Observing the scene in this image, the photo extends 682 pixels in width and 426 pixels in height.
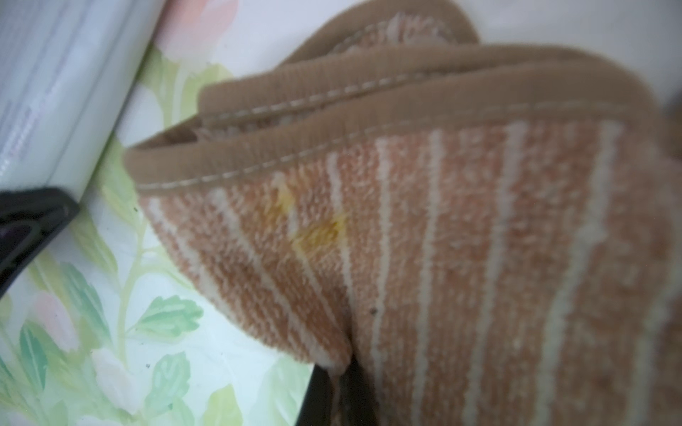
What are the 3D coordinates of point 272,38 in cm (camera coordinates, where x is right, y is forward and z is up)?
(-2.1, 8.0, 5.6)

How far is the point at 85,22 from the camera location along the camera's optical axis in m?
0.088

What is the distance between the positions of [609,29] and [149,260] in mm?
181

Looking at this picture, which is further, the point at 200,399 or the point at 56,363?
the point at 56,363

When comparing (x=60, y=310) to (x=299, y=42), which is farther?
(x=60, y=310)

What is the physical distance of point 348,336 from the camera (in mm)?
81

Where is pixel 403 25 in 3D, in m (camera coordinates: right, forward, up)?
(0.019, 0.067, 0.051)

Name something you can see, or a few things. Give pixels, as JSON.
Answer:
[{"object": "folded cloth", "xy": [442, 239]}]

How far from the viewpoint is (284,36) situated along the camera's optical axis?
7.9cm

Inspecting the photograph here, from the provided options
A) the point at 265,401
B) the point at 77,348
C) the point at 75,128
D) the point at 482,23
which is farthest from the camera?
the point at 77,348

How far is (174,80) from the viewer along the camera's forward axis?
9.1 centimetres

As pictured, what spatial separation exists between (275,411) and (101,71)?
15.9 cm

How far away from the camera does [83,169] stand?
0.107 metres

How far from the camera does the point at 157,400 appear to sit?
142 millimetres

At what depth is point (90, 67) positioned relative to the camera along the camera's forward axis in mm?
91

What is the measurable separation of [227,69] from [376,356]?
0.105 meters

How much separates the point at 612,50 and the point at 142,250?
0.596 feet

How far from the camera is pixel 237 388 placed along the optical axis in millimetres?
123
